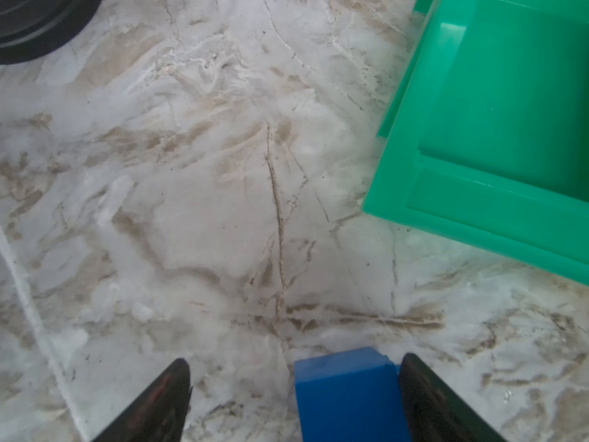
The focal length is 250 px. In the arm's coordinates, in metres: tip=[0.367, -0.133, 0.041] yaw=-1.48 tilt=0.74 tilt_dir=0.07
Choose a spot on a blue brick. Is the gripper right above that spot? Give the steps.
Blue brick: pixel (348, 394)
Going straight down, the gripper lands at: (293, 354)
Error right in the picture ≈ 0.019 m
Error up in the picture ≈ -0.006 m
Picture right, in the arm's axes = (cos(yaw), sin(yaw)) = (cos(-1.48), sin(-1.48)) = (0.091, -0.996)
Picture up, in the arm's axes = (-sin(yaw), cos(yaw)) = (0.996, 0.091)
Move = error right × picture right + error up × picture up = 0.019 × (0.091, -0.996) + (-0.006) × (0.996, 0.091) = (-0.004, -0.019) m
Goal = tip + move = (0.367, -0.133) + (-0.004, -0.019) = (0.363, -0.152) m
Distance to move = √((-0.004)² + (-0.019)²) = 0.019 m
Lined up (within 0.02 m)? 0.019 < 0.02, so yes
